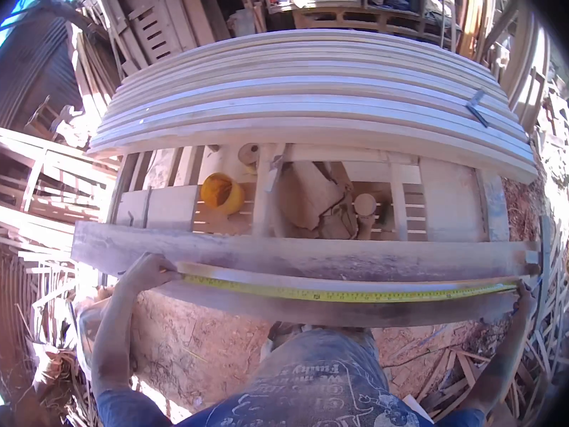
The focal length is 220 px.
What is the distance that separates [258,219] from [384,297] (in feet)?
1.406

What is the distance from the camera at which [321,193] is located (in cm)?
93.7

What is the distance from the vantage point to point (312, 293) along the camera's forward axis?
40.7 centimetres

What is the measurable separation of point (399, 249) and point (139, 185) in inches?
41.30

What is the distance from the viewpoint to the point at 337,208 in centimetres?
92.3

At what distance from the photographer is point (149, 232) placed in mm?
664

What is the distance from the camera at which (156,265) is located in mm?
401

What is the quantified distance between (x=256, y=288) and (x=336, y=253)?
228 mm

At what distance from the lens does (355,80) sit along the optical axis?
0.507 metres

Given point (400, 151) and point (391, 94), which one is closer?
point (391, 94)

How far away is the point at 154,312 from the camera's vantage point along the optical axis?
144.2cm

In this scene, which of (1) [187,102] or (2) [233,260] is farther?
(1) [187,102]

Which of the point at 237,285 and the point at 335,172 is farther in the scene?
the point at 335,172

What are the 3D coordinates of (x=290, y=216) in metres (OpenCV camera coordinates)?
(0.025, 0.014, 0.953)

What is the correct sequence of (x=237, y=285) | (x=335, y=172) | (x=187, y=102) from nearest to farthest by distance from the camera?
(x=237, y=285) → (x=187, y=102) → (x=335, y=172)

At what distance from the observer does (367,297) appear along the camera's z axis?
0.390 metres

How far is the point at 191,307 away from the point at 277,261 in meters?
1.247

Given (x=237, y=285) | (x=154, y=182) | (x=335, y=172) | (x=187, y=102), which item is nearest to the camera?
(x=237, y=285)

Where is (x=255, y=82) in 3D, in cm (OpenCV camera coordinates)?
(-8.6, -41.5, 59.7)

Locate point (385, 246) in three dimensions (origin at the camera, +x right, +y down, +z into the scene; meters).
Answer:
(0.266, 0.085, 0.524)

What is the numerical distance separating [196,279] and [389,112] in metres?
0.695

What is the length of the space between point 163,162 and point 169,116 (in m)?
1.389

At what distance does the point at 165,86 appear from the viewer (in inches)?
28.43
